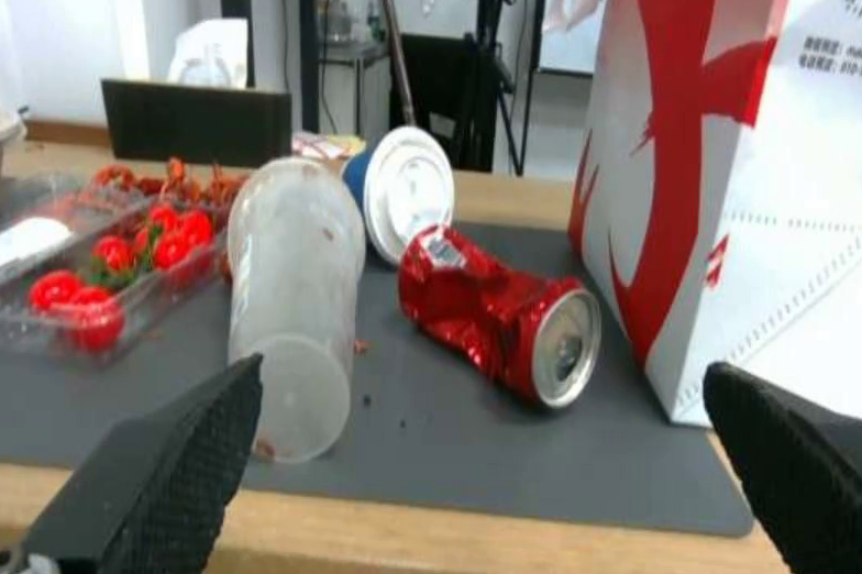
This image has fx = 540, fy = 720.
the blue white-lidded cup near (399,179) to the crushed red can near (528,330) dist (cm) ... 21.8
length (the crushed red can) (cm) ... 14.1
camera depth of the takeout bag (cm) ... 27.6
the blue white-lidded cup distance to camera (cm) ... 47.1
